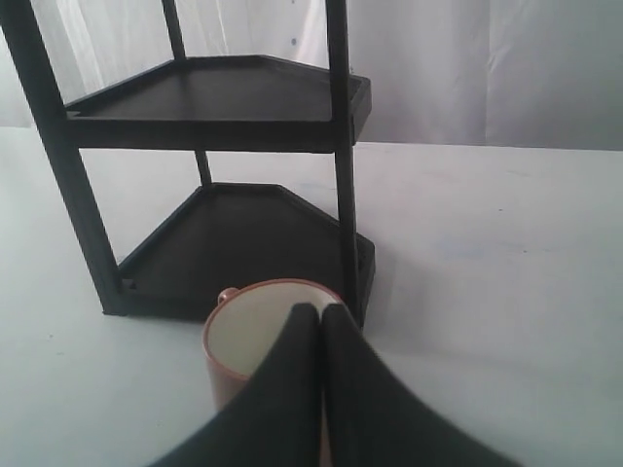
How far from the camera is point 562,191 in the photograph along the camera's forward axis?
563 millimetres

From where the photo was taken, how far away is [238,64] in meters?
0.50

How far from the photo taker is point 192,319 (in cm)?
41.1

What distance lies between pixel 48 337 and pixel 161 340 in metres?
0.10

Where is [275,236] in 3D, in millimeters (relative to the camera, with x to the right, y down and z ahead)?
(-36, 24, 506)

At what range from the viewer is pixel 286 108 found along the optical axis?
1.118 feet

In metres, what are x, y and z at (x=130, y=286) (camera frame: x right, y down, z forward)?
(-0.160, 0.065, 0.431)

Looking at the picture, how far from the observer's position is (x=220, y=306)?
0.29 meters

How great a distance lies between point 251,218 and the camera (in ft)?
1.79

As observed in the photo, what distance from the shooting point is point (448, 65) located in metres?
0.72

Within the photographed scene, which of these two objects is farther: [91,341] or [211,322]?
[91,341]

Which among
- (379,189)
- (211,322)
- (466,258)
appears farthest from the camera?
(379,189)

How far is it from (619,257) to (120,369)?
1.440 feet

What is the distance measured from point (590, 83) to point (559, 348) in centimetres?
46.7

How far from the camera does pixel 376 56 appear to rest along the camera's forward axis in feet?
2.46

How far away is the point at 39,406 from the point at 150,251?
18.0 centimetres

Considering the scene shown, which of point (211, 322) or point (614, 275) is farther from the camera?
point (614, 275)

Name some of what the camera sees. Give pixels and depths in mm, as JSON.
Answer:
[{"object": "mug", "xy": [247, 337], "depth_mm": 296}]
